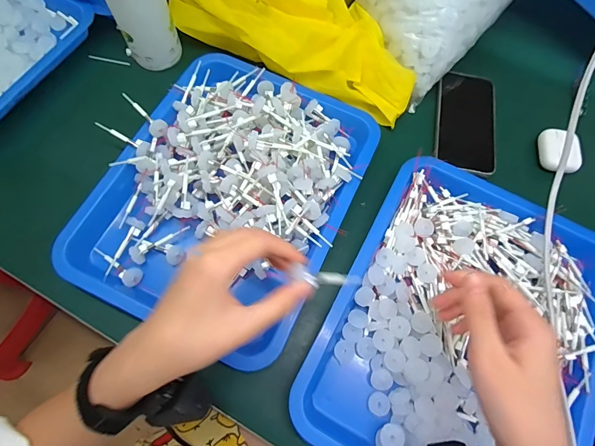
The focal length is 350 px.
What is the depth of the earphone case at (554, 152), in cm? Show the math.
Endpoints: (537, 151), (581, 151)
Real span ≈ 5.7 cm
Apparent span = 581 - 537 = 44 px
Distance from the camera = focal length · real span / apparent span = 350 · 5.7 / 44 = 45.3 cm
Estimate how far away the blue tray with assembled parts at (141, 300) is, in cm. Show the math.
Endpoints: (248, 63), (120, 309)
Real span ≈ 31.5 cm
Apparent span = √((248 - 120)² + (309 - 63)²) = 277 px
Distance from the camera = focal length · real span / apparent span = 350 · 31.5 / 277 = 39.8 cm
